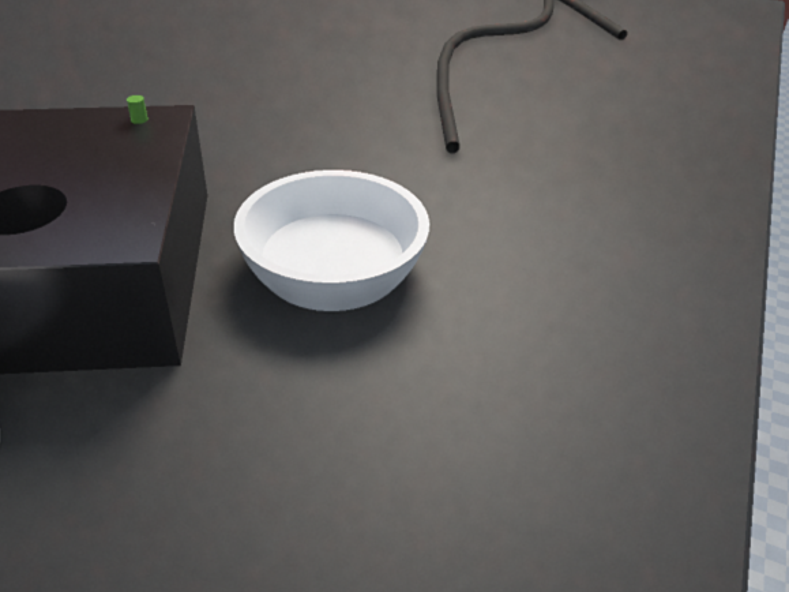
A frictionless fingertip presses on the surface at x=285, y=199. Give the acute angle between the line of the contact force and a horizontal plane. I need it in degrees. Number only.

18

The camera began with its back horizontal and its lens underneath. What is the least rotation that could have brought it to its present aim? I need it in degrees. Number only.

50

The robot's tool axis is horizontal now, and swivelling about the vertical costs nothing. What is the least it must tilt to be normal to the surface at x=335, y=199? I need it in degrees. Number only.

23

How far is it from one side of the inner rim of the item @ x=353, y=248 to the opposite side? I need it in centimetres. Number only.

6

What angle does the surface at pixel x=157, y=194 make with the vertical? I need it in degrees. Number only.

90

